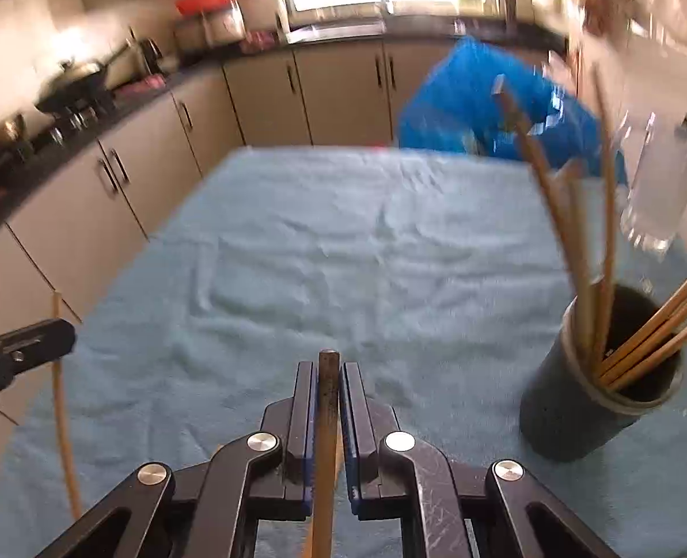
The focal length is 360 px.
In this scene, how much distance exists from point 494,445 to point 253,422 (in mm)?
170

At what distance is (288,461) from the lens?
2.86 inches

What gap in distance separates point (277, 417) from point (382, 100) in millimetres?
1428

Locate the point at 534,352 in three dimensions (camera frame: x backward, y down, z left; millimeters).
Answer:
(-248, 57, -153)

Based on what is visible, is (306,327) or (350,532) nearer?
(350,532)

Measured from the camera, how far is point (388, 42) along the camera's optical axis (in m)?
1.108

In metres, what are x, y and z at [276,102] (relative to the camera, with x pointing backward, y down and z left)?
(-1.407, -0.784, 0.286)

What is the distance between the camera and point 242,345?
0.284m

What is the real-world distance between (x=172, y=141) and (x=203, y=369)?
1.175m

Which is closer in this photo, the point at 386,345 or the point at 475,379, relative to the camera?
the point at 475,379

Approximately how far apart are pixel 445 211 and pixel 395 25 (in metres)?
1.269

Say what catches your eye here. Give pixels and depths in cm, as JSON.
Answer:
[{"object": "dark-tipped chopstick", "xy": [329, 372], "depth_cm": 12.0}, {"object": "dark holder", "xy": [587, 400], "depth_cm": 13.2}]

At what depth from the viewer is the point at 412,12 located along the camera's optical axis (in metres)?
1.148

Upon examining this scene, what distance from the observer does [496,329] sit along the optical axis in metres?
0.268

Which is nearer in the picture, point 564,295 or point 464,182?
point 564,295

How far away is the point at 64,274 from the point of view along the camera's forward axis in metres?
0.783

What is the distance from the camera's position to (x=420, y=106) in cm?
60.6

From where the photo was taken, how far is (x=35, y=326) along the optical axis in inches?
4.72
